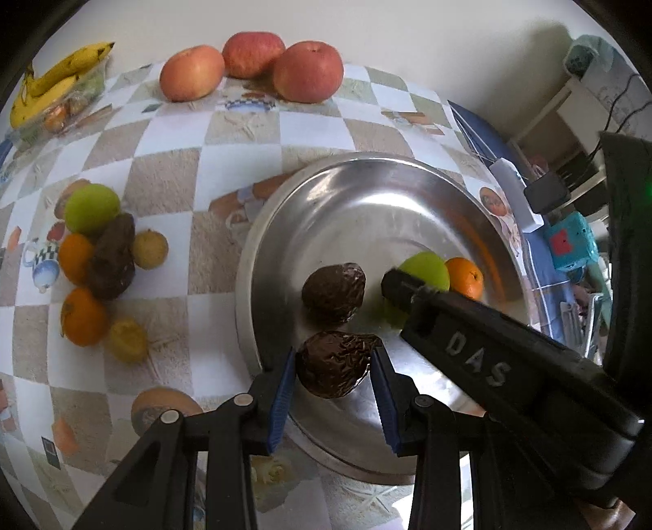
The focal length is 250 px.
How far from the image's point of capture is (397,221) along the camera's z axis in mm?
190

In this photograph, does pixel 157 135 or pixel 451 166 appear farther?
pixel 451 166

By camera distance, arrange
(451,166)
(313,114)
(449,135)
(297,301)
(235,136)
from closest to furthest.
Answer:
(297,301), (235,136), (313,114), (451,166), (449,135)

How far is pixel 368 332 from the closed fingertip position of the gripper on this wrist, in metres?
0.037

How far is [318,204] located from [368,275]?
0.058 m

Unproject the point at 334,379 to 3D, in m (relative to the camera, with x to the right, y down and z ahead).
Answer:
(0.002, 0.041, 0.107)

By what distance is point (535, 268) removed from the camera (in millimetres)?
240

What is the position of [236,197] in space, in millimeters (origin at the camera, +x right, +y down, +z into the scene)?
(-65, -63, 159)

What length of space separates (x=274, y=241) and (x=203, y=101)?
0.199 meters

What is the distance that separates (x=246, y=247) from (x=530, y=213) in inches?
13.56

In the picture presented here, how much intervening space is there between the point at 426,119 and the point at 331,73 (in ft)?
0.554

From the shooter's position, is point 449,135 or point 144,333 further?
point 449,135

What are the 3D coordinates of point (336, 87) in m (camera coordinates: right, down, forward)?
(0.007, -0.206, 0.199)

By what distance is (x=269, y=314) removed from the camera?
0.423ft

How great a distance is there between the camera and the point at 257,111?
0.187 m

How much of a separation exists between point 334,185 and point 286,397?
13.4 cm

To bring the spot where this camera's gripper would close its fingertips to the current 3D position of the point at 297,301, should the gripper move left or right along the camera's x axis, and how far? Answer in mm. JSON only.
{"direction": "left", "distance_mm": 19}

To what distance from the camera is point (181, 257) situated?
13.8 cm

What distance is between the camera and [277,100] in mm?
204

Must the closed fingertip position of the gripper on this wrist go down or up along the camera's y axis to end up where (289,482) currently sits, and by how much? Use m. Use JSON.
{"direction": "down", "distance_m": 0.082}

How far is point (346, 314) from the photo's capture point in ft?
0.450

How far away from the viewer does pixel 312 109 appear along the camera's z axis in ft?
0.688

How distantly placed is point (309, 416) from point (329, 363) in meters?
0.035

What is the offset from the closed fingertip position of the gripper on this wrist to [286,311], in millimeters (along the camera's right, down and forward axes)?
(-25, -20, 13)

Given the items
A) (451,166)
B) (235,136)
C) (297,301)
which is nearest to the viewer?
(297,301)

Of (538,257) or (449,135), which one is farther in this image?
(449,135)

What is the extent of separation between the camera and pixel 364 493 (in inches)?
4.84
